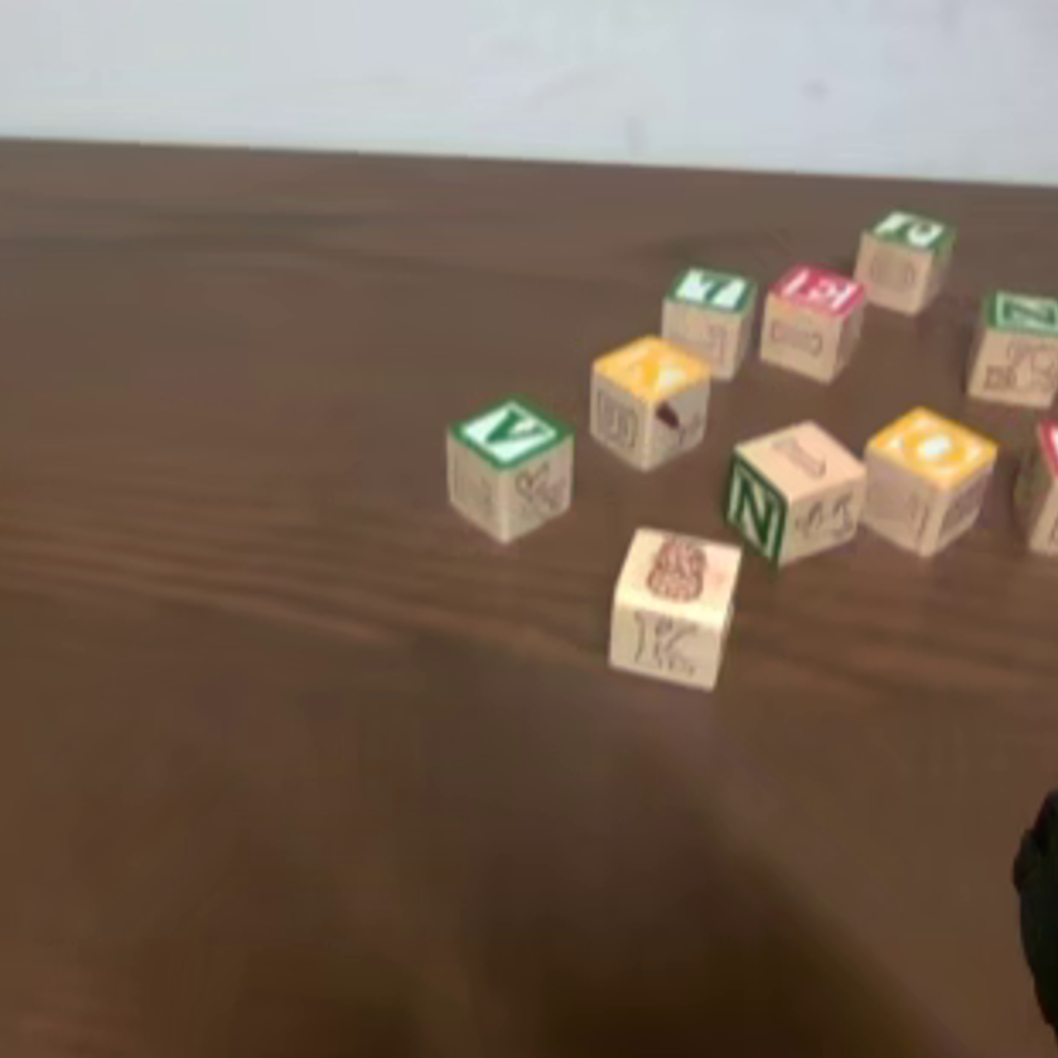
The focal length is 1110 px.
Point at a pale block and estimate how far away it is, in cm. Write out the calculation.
Pixel: (646, 377)
Opposite edges: (641, 465), (656, 340)
Size in the image = sqrt((656 - 641)^2 + (465 - 340)^2) = 126 px
Real size ≈ 4.5 cm
Distance = focal length * real size / size in the image = 1110 * 4.5 / 126 = 39.6 cm
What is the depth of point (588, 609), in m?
0.335
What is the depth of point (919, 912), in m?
0.256
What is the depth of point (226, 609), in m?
0.340
